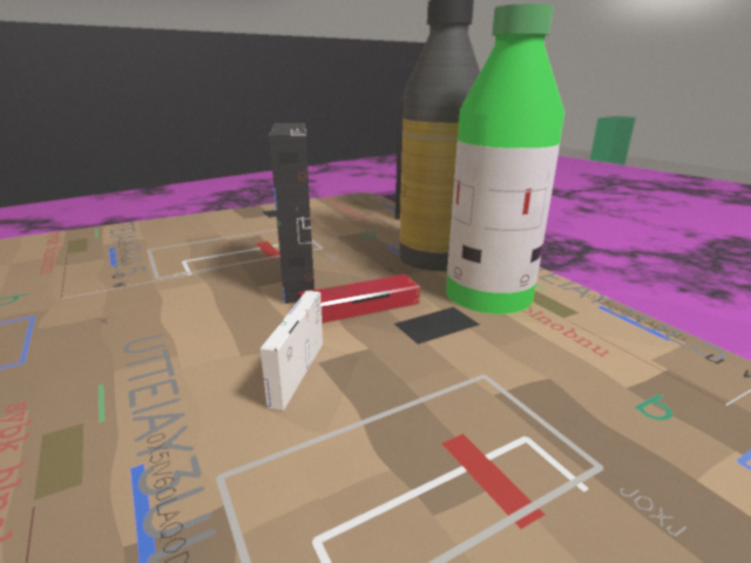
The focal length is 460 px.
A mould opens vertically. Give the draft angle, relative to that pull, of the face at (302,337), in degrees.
0
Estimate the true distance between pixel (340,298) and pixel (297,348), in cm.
6.7
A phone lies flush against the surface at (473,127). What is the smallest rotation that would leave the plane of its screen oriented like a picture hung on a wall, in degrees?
0
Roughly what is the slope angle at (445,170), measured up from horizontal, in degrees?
90
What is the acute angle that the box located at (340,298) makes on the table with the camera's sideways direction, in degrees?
23
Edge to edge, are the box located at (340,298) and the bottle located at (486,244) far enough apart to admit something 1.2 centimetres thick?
yep
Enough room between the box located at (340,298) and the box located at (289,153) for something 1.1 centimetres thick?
nope
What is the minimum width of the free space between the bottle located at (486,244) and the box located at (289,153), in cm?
8.9
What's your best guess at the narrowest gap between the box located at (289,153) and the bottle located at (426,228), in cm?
7.1
